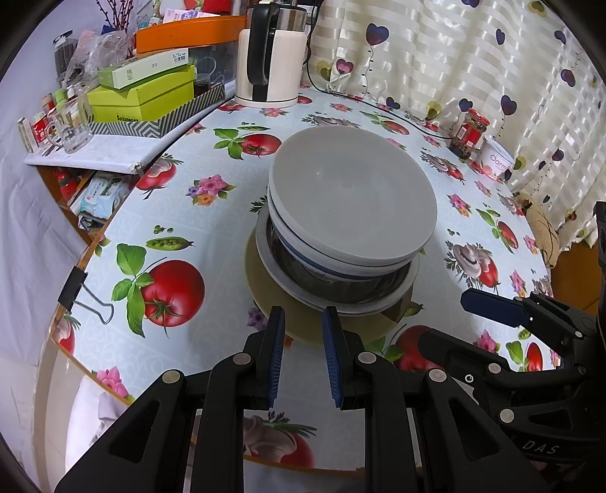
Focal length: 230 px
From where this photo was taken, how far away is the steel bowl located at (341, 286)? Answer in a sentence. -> The camera is 148 mm from the steel bowl located at (341, 286).
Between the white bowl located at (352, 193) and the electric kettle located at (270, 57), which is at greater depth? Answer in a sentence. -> The electric kettle is the farther one.
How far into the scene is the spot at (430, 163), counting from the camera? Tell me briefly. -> Around 388 mm.
